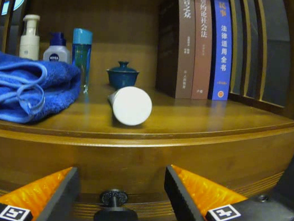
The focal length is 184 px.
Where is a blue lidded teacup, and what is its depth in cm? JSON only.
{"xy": [123, 76], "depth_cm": 37.6}
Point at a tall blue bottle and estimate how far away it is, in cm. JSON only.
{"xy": [82, 53], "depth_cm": 34.6}
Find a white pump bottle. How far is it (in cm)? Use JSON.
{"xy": [29, 36], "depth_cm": 33.0}
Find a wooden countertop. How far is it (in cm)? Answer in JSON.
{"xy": [197, 115], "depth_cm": 21.9}
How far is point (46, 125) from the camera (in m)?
0.157
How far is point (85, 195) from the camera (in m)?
0.139
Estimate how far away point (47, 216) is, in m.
0.067
